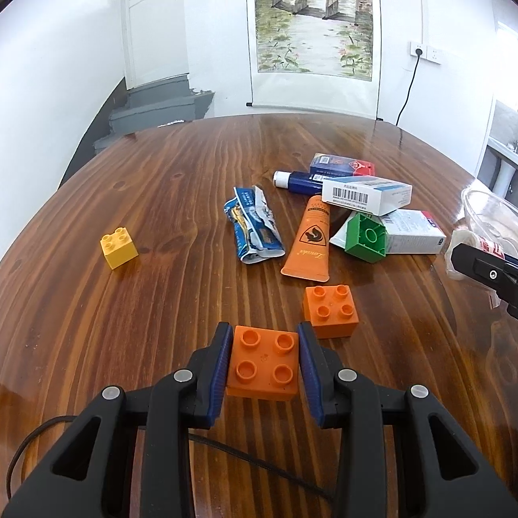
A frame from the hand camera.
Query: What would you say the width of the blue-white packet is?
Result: 3.6 cm
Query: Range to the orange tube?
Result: 19.1 cm
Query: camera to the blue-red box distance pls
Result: 31.6 cm
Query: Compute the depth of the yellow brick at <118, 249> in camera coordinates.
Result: 20.0 cm
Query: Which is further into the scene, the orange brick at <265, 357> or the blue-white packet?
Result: The blue-white packet
